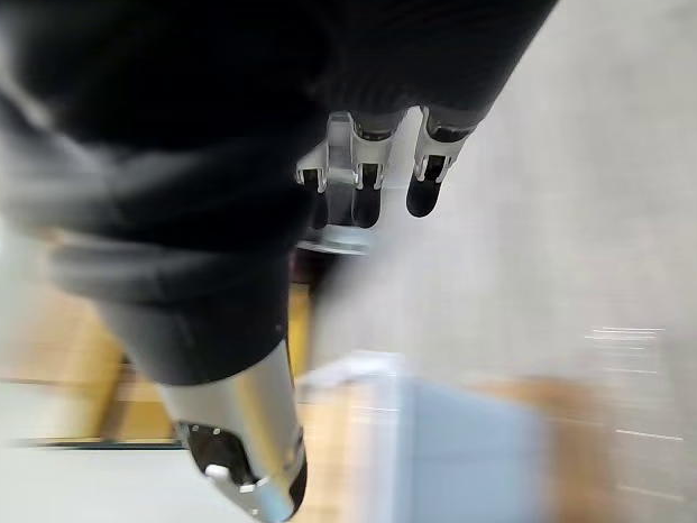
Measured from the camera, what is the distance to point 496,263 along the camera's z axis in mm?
724

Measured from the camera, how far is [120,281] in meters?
0.061

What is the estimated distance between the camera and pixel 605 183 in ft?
1.811

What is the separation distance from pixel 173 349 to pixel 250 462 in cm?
6.3

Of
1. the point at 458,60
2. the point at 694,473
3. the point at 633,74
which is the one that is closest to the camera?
the point at 458,60

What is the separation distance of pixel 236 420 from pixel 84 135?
7.8 centimetres

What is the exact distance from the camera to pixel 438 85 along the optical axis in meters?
0.071

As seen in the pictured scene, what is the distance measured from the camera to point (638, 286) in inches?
18.93

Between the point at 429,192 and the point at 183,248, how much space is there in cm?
12.2

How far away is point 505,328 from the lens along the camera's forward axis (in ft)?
2.208

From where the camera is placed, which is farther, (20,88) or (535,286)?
(535,286)

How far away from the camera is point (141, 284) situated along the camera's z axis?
0.061 meters

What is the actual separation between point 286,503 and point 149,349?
0.103 meters

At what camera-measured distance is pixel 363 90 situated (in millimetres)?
70

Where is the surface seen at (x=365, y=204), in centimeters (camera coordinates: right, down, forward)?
(0.8, -2.8, 16.7)

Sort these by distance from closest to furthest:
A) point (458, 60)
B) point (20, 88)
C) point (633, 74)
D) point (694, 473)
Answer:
point (20, 88) → point (458, 60) → point (694, 473) → point (633, 74)

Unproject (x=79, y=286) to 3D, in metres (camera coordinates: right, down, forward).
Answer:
(-0.050, 0.005, 0.062)

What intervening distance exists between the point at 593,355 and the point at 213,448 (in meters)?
0.593

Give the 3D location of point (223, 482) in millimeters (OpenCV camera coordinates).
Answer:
(-45, 80, 119)

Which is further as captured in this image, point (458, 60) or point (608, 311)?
point (608, 311)

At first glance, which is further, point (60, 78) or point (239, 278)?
point (239, 278)

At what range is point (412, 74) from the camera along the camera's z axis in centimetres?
6.8

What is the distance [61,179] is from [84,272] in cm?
1.7
